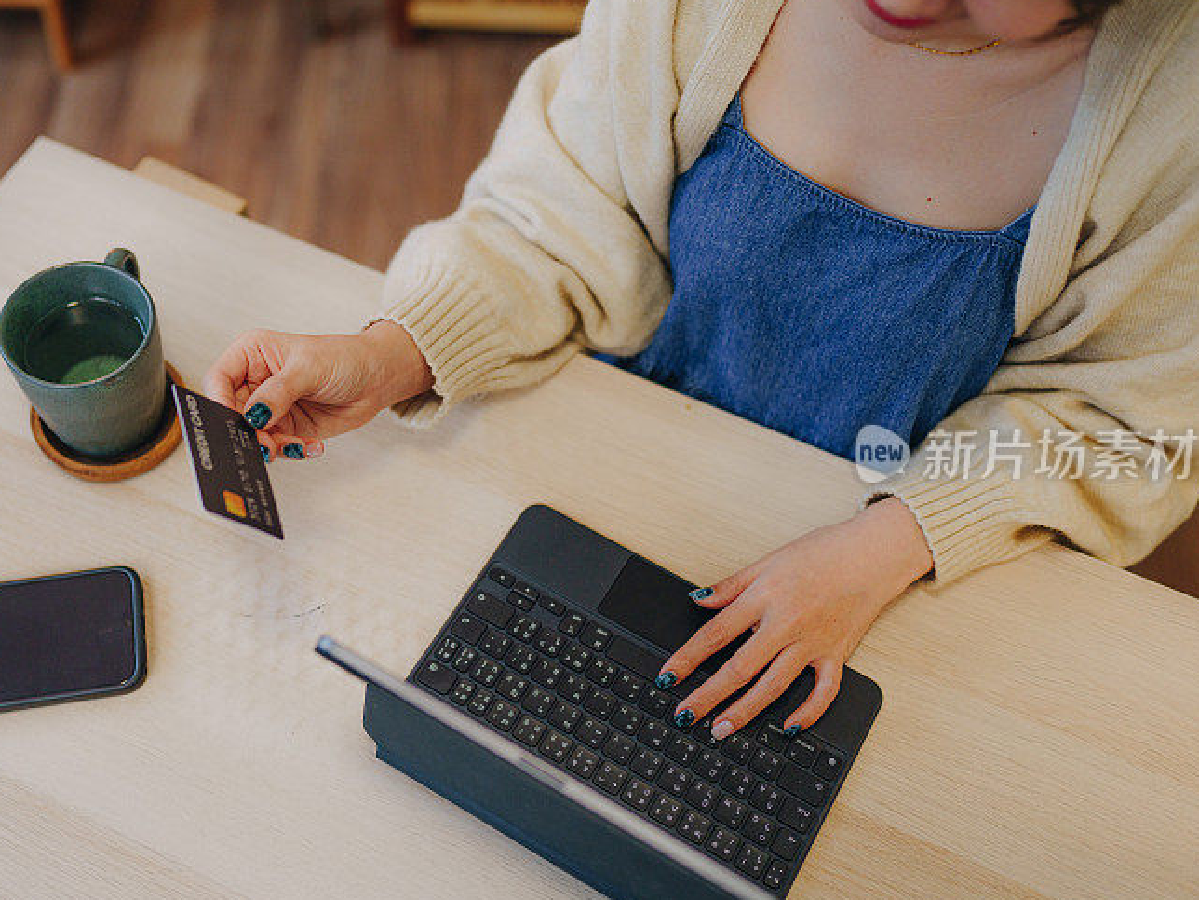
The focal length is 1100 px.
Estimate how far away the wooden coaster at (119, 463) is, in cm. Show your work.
Endpoints: (31, 436), (185, 382)
Physical size ≈ 12.2 cm
Size in pixels = √((185 − 31)² + (436 − 382)²) = 163 px
Depth = focal length × physical size ÷ size in pixels = 1100 × 12.2 ÷ 163 = 82.3 cm
